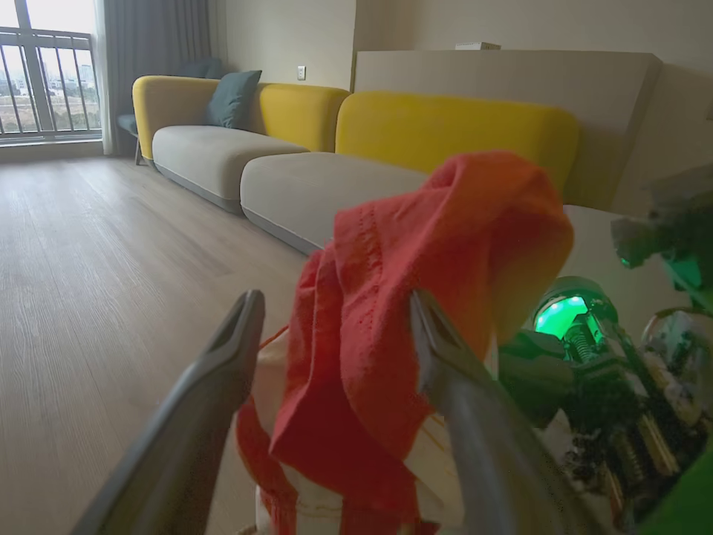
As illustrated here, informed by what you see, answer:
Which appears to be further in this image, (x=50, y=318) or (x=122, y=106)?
(x=122, y=106)

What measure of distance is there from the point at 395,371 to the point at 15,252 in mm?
1837

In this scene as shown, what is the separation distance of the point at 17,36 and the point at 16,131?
28.47 inches

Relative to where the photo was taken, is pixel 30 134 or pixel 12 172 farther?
pixel 30 134

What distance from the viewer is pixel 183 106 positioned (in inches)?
99.80

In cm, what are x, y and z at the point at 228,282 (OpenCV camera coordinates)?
(-46.4, 5.5, 130.4)

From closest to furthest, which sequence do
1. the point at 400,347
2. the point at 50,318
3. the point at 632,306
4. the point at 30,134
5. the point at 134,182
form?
the point at 400,347 < the point at 632,306 < the point at 50,318 < the point at 134,182 < the point at 30,134

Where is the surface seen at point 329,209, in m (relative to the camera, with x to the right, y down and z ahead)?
(-0.098, -0.206, 1.281)

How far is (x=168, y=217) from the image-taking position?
183.4 cm

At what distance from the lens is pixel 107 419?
755mm

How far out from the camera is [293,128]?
2.170 m

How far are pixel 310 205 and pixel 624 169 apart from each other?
1.417m

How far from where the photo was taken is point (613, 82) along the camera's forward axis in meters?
1.320

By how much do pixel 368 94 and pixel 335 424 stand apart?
77.34 inches

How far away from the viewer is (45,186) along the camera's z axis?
7.041ft

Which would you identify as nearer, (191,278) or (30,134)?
(191,278)

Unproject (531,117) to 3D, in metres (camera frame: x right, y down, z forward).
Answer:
(0.630, -0.544, 1.306)

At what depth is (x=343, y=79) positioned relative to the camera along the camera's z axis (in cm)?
228.3

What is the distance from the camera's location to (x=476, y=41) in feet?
6.699

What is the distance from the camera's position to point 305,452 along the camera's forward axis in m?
0.152

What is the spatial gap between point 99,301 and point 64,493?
2.181 feet

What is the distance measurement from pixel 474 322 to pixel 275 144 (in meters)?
1.987

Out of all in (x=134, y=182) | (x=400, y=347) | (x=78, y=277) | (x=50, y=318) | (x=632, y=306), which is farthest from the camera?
(x=134, y=182)
